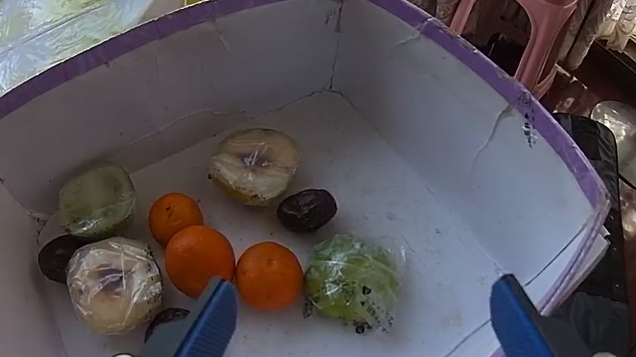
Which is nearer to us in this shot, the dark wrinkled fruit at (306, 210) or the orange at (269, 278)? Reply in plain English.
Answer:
It looks like the orange is nearer.
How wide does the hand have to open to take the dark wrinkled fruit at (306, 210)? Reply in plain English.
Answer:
Roughly 0.039 metres.
